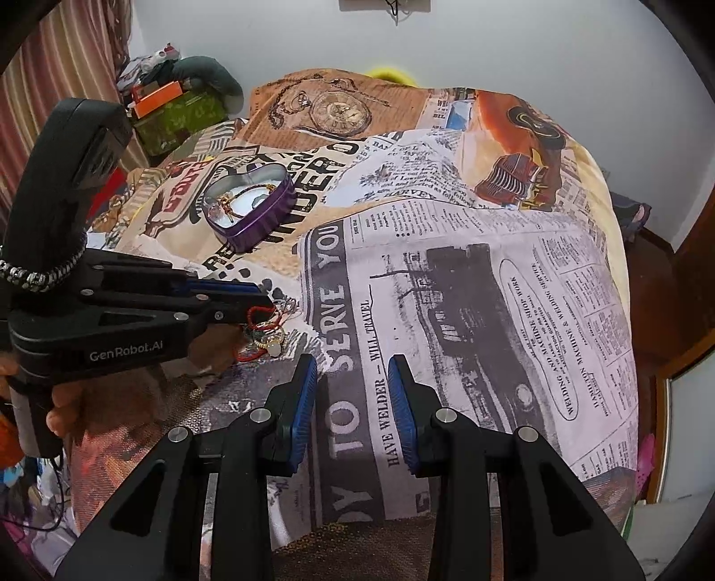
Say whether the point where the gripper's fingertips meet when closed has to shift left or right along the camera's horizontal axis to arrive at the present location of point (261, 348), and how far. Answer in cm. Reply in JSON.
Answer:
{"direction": "left", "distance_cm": 5.0}

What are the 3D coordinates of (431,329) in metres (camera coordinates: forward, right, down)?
(0.158, 0.049, 0.020)

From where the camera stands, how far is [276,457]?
65mm

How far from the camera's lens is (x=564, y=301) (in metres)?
0.17

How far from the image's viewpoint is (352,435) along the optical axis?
11.4cm

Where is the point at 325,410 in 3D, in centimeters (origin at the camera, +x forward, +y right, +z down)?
(12.3, -1.1, 5.4)

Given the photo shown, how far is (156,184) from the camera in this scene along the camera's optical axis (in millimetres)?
729

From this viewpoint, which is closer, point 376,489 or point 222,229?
point 376,489

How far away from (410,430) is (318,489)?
0.05 meters

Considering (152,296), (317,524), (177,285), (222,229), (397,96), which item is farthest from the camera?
(397,96)

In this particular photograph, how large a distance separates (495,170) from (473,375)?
319 mm

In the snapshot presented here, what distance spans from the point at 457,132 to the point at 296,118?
12.54 inches

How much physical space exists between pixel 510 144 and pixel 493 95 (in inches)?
9.26

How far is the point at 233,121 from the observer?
0.85 metres

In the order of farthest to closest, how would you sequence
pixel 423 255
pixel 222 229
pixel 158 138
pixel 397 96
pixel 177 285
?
pixel 158 138 > pixel 397 96 > pixel 222 229 > pixel 423 255 > pixel 177 285

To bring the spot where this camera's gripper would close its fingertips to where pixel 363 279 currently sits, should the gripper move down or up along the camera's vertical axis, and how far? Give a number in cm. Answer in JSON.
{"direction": "up", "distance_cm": 4.7}

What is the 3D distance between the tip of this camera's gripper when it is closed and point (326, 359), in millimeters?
18

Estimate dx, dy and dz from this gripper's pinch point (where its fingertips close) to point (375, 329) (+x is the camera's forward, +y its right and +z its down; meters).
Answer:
(0.026, 0.014, -0.018)

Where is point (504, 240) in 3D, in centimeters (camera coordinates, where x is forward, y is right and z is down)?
(20.1, 13.0, -4.6)

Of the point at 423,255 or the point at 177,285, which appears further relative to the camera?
the point at 423,255

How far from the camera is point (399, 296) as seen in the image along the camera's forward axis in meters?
0.17

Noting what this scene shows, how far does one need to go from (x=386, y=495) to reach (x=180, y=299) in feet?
0.43

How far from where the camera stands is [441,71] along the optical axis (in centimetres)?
91.0

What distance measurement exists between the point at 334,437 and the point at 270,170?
0.886 ft

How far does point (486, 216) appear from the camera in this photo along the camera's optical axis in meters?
0.22

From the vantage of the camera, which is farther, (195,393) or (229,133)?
(229,133)

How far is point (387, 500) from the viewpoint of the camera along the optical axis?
8.7 cm
